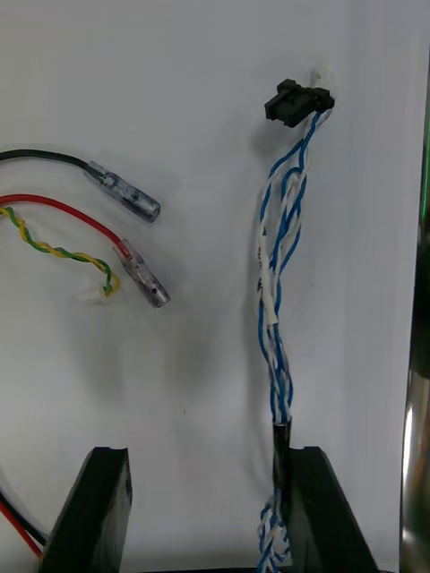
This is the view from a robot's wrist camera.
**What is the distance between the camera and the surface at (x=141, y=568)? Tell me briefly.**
0.143 meters.

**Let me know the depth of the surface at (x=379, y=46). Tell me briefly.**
Around 0.089 meters.

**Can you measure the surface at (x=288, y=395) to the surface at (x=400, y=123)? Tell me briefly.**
0.088 meters

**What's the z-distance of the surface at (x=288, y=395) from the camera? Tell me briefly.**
It's about 0.118 meters away.

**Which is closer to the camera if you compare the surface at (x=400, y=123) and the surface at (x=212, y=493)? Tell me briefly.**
Closer: the surface at (x=400, y=123)

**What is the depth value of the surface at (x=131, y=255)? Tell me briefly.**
Its depth is about 0.103 meters.

